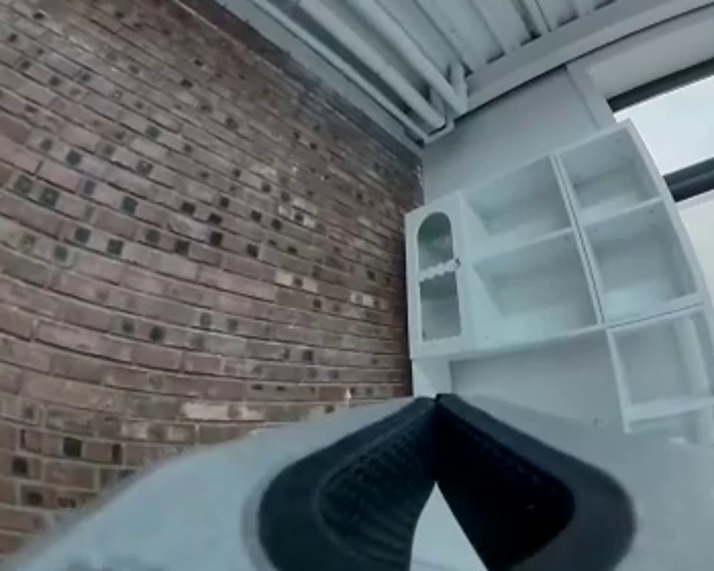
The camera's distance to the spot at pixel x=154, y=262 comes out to 772 millimetres.
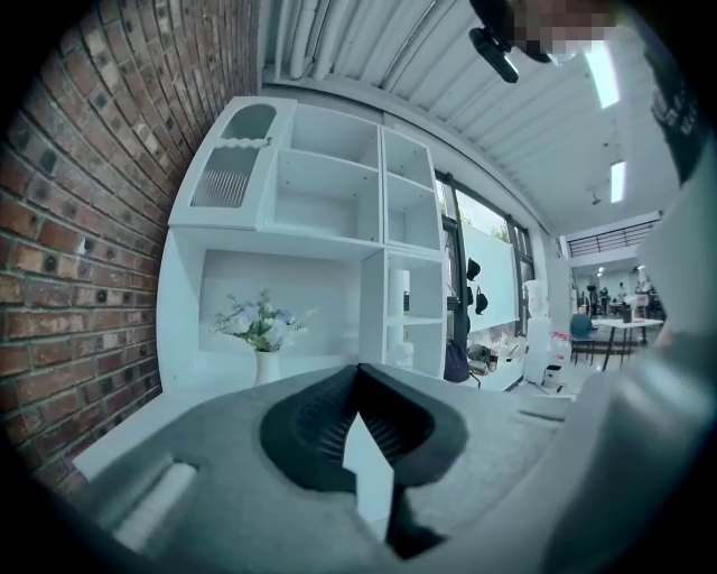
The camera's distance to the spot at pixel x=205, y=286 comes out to 590 millimetres.
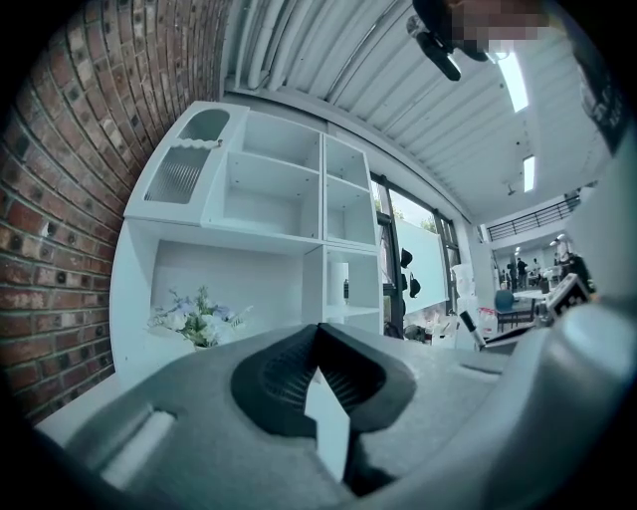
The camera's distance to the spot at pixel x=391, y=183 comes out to 2041 millimetres.
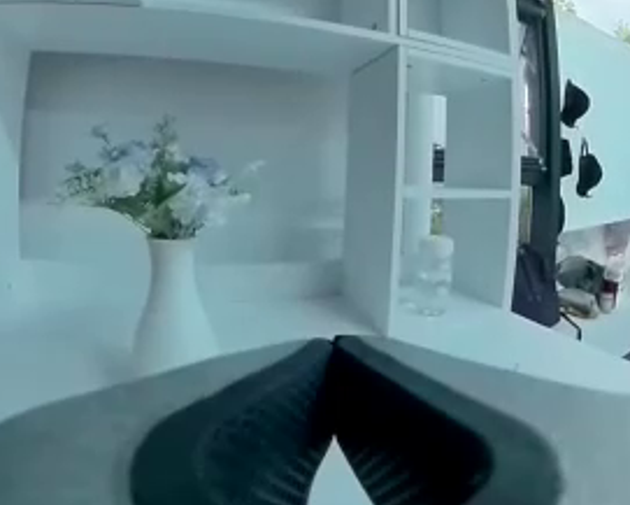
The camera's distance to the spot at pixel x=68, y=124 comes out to 627 millimetres.
